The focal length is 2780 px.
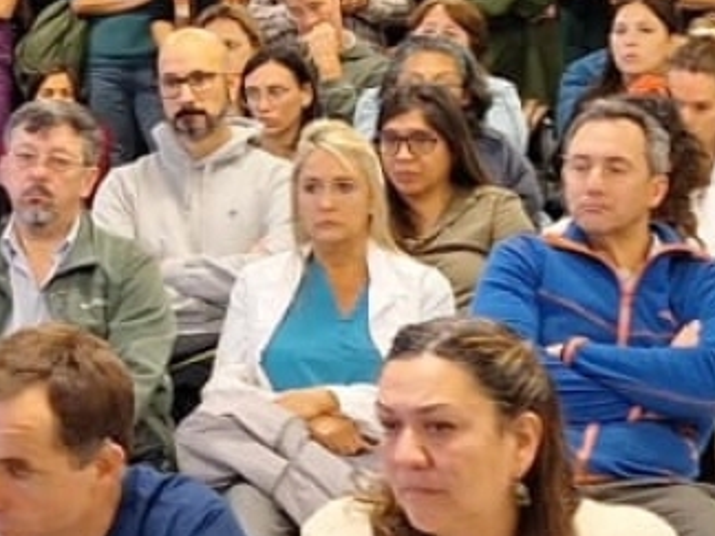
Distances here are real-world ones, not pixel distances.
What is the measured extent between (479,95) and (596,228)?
1.79m

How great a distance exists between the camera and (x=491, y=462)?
3.09 meters

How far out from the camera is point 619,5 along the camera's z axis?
23.4 ft

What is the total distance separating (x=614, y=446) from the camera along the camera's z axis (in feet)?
14.7

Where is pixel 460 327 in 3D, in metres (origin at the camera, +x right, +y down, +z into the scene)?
(0.12, 0.07, 3.25)

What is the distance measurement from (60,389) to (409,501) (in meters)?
0.41

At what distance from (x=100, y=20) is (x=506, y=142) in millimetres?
2705

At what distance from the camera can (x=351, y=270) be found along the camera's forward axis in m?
4.97

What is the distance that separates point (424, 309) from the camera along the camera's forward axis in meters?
4.97

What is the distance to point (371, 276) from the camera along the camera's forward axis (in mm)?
4965

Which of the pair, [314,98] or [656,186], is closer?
[656,186]

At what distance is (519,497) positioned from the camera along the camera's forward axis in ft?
10.3

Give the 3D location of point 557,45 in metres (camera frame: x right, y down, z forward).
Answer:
(0.59, -0.65, 8.12)

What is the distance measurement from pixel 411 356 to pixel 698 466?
5.04 feet

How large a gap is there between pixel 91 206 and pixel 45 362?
109 inches

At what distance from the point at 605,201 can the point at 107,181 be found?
5.38 feet

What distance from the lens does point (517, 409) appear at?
313 cm

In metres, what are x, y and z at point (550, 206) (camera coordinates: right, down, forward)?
(0.52, -0.17, 7.44)

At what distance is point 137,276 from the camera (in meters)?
5.12
